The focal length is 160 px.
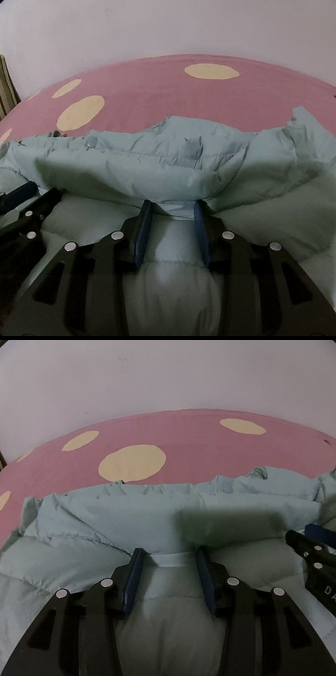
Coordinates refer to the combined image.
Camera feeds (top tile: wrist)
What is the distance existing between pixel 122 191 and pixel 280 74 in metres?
0.44

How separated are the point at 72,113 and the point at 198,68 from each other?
10.49 inches

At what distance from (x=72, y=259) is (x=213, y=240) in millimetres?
70

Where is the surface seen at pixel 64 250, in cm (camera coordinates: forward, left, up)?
(6.3, 5.3, -4.1)

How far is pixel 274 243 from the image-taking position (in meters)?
0.07

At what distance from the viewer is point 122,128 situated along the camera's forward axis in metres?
0.19

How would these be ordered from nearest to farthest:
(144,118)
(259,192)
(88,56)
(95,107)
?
1. (259,192)
2. (144,118)
3. (95,107)
4. (88,56)

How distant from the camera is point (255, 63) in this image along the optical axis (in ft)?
1.06

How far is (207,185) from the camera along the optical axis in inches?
4.26

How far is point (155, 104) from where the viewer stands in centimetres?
21.8

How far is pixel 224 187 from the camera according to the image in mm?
112

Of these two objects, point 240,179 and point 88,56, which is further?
point 88,56

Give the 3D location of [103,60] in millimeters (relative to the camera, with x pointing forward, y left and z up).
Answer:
(451, 231, 380)

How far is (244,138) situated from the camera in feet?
0.43

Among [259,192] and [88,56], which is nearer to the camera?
[259,192]

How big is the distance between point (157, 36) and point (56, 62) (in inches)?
17.59

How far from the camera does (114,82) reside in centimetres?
31.0
